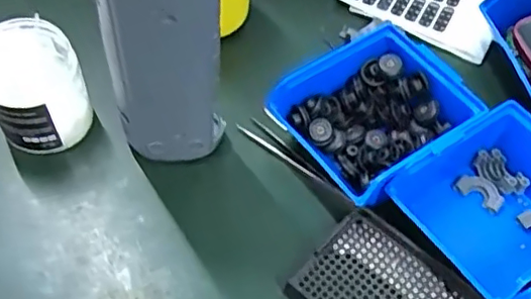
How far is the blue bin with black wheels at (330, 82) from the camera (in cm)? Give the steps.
Edge pixels: (308, 155), (432, 51)
Actual span ≈ 13.2 cm
Apparent span = √((432 − 308)² + (155 − 51)²) = 162 px
Focal length ≈ 590 px
Depth = focal length × actual span ÷ apparent span = 590 × 13.2 ÷ 162 = 48.1 cm
